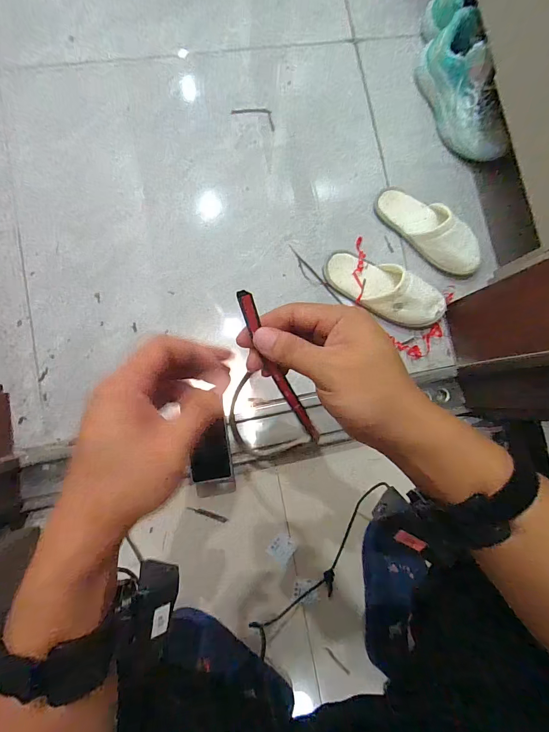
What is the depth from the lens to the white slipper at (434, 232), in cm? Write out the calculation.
Edge pixels: (385, 189), (476, 271)
Actual size across the view ≈ 26.7 cm
Apparent size = √((476 − 385)² + (271 − 189)²) = 122 px
Focal length ≈ 340 px
Depth = focal length × actual size ÷ apparent size = 340 × 26.7 ÷ 122 = 74.4 cm
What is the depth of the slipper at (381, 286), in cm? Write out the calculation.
Edge pixels: (329, 256), (440, 320)
Actual size across the view ≈ 27.2 cm
Apparent size = √((440 − 329)² + (320 − 256)²) = 128 px
Depth = focal length × actual size ÷ apparent size = 340 × 27.2 ÷ 128 = 72.2 cm
